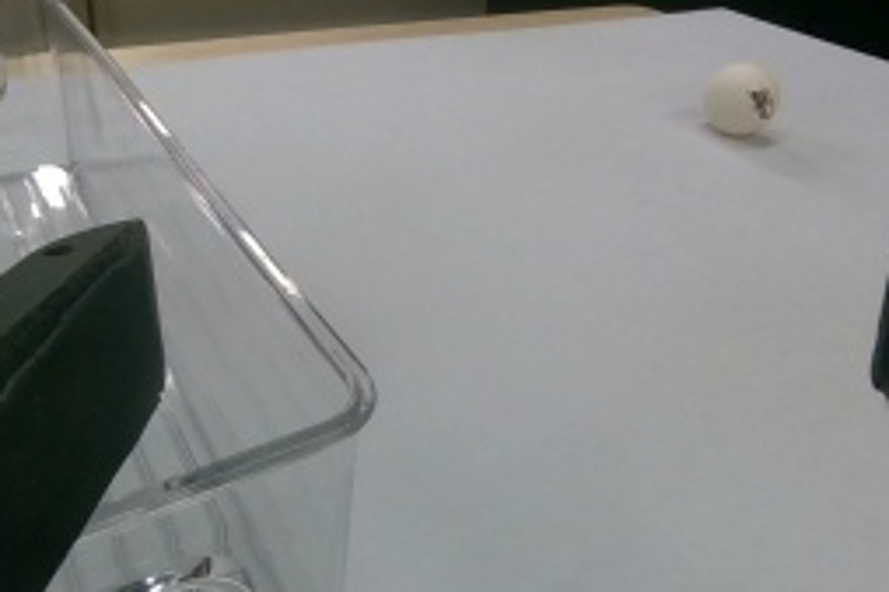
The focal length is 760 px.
Jaw opening for the ping-pong ball seen at <743, 96>?
Answer: 1.5 inches.
